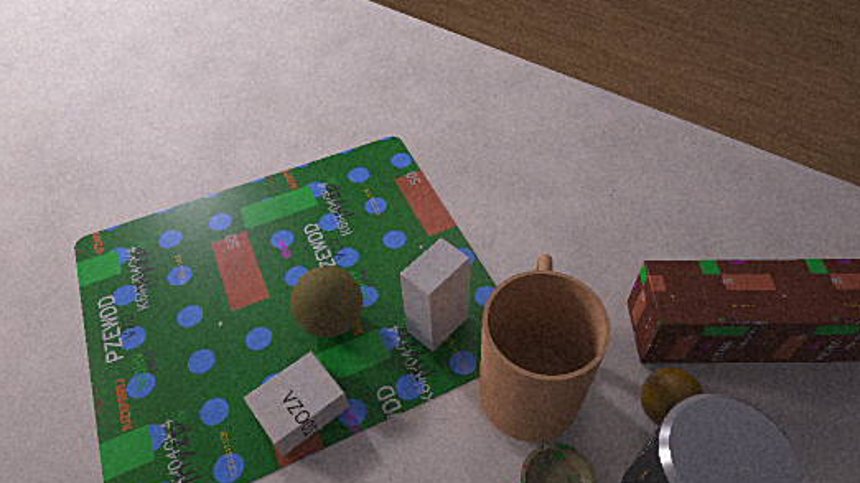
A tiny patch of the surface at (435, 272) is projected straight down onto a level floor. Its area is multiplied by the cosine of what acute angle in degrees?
1

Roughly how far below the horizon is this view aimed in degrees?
51

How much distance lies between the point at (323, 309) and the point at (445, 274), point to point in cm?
10

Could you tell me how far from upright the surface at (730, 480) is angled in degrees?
90

